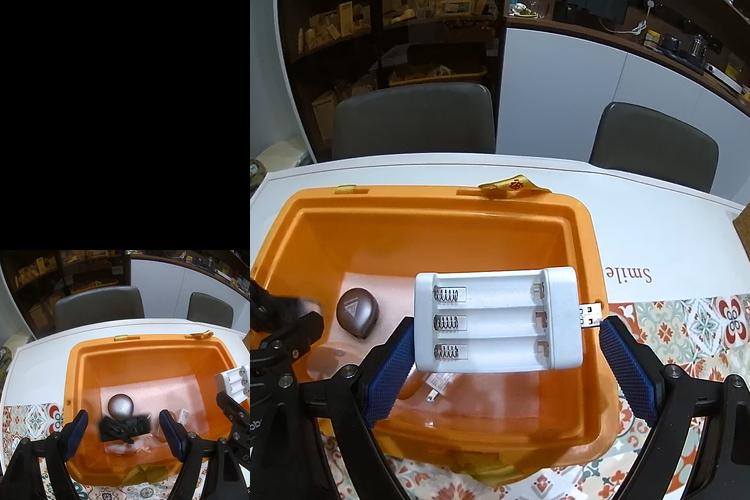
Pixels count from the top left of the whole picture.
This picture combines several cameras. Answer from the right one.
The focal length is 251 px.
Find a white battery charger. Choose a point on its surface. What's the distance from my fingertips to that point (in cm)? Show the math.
Where the fingertips would meet: at (512, 321), depth ≈ 12.9 cm
White battery charger: at (497, 322), depth ≈ 10.9 cm
Forward = object depth - fingertip depth = 10.9 - 12.9 = -2.0 cm
Right of the fingertips ≈ -0.7 cm
Down from the fingertips ≈ -0.5 cm
Total distance = √(forward² + right² + down²) = √((-2.0)² + (-0.7)² + (-0.5)²) = 2.2 cm
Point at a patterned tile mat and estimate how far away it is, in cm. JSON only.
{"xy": [689, 330], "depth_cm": 29.3}
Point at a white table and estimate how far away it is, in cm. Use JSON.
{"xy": [649, 233], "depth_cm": 39.1}
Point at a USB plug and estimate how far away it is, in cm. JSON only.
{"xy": [590, 316], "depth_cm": 11.2}
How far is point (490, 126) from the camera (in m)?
0.474
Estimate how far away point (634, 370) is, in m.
0.075
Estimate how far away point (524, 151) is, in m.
0.870
